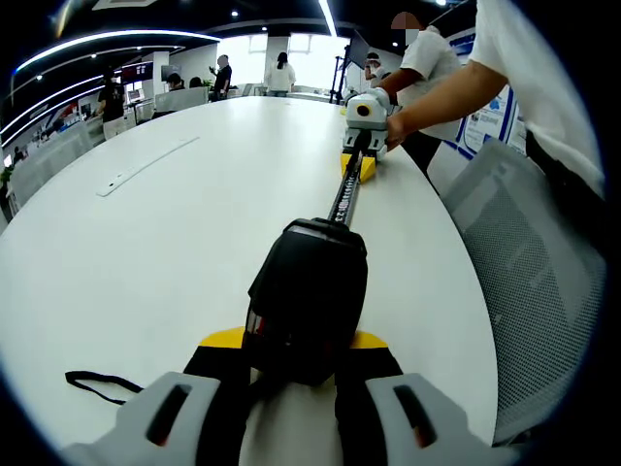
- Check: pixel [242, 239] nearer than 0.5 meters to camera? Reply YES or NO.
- YES
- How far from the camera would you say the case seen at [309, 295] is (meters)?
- 0.069 meters
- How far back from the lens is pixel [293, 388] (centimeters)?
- 10.3 centimeters
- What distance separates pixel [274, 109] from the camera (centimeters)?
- 86.4 centimeters
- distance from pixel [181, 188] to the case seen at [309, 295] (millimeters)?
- 267 millimeters
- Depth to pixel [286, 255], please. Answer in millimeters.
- 74 millimeters
